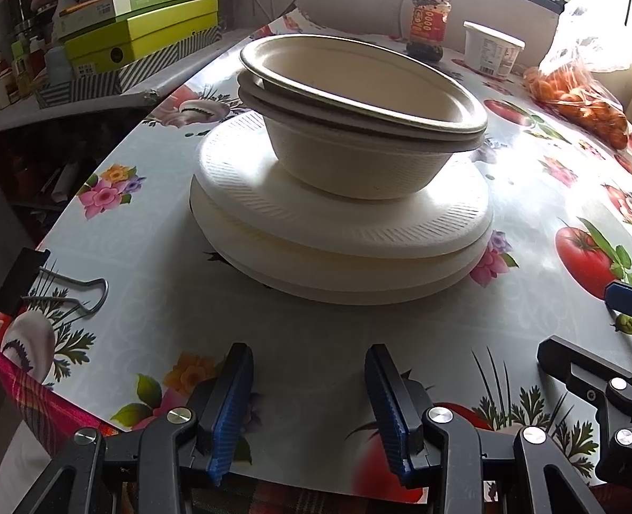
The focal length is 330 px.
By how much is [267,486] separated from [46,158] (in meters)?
1.023

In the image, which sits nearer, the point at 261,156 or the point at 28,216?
the point at 261,156

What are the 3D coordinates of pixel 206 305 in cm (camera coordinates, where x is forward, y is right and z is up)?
(14.3, -5.0, -2.2)

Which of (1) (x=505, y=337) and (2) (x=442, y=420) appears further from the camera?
(1) (x=505, y=337)

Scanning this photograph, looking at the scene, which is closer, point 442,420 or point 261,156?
point 442,420

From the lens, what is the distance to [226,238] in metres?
0.137

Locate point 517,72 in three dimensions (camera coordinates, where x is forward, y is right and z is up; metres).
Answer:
(0.563, 0.469, 0.433)

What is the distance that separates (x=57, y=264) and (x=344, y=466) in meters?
0.193

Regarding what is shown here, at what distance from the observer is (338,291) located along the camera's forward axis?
12.6 centimetres

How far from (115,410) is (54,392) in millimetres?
38

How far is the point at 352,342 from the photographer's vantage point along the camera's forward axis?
13.4cm

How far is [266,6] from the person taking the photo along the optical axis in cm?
60.9

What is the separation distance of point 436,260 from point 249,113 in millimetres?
166

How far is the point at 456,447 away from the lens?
0.063 metres

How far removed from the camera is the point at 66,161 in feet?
2.320

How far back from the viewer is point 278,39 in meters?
0.163

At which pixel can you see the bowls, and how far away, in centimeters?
[362, 116], 10.9 centimeters

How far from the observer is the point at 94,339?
4.98 inches

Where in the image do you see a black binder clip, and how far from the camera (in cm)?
[38, 286], 14.3 cm
